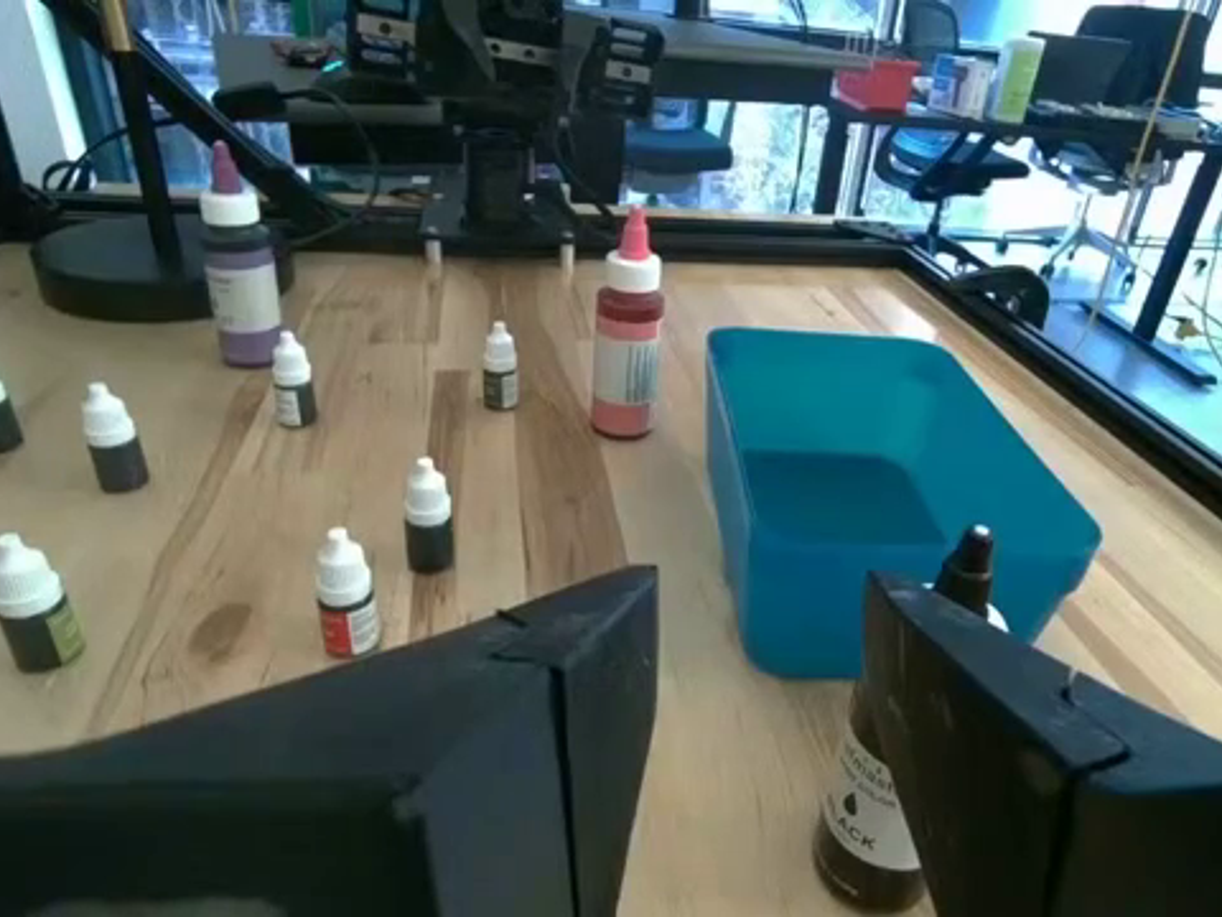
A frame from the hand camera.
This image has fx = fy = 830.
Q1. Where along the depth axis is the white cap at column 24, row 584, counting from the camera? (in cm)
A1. 25.9 centimeters, roughly.

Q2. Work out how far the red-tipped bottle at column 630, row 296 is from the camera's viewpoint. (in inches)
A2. Its depth is about 16.0 inches.

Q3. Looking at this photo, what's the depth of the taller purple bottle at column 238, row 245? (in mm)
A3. Somewhere near 442 millimeters.

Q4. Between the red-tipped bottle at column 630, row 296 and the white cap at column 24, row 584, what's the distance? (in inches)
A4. approx 10.3 inches

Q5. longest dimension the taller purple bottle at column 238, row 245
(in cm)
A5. Somewhere around 11.9 centimeters.

